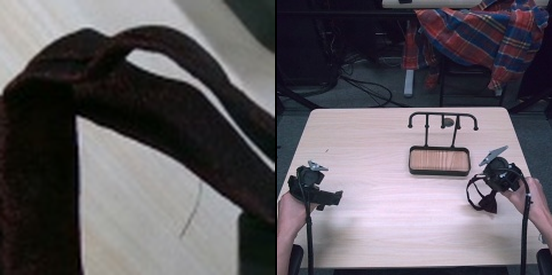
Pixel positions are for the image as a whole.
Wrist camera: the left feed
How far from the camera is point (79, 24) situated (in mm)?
199

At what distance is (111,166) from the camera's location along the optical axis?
0.189 meters

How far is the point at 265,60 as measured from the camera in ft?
0.655

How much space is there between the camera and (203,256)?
0.600 ft

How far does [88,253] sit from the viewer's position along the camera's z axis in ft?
0.596
